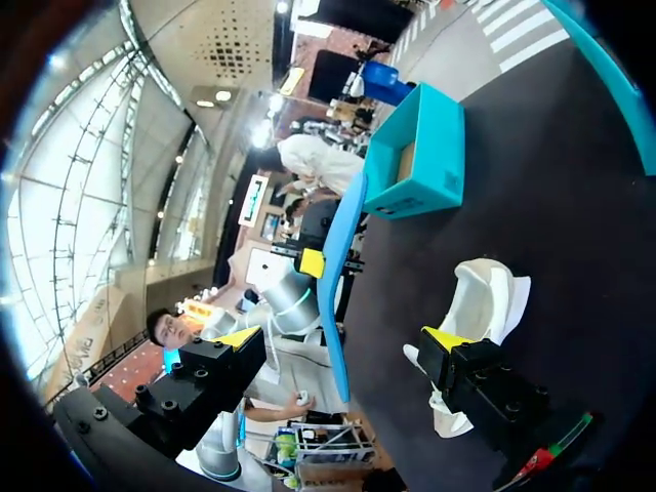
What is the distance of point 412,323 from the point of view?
489 mm

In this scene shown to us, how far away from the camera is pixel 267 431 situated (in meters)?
1.686

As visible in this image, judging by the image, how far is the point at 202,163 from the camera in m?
5.193

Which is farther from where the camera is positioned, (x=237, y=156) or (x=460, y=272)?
(x=237, y=156)

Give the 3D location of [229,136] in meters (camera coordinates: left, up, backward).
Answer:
(3.491, 3.556, -5.292)

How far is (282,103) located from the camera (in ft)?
16.814

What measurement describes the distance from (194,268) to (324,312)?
7580 millimetres

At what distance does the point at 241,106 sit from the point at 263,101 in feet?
2.318

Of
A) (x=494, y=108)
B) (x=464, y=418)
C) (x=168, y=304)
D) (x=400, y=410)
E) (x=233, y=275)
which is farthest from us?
(x=233, y=275)

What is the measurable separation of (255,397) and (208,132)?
22.704 ft

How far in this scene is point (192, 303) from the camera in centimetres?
432.9

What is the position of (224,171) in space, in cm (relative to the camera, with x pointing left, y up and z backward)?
(377.7, 259.3, -586.3)

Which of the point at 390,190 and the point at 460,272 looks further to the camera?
the point at 390,190

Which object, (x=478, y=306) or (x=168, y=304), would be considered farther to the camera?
(x=168, y=304)

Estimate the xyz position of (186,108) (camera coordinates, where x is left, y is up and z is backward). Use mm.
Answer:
(4308, 3972, -3739)

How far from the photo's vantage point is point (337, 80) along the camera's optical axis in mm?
4764

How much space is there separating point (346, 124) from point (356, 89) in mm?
2138

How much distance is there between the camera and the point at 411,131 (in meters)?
0.613

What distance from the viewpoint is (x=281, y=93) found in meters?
4.840

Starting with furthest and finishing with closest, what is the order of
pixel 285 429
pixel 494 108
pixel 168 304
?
pixel 168 304
pixel 285 429
pixel 494 108

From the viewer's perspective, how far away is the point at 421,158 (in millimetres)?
379

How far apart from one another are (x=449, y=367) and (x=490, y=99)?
1.842ft

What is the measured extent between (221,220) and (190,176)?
205.7cm
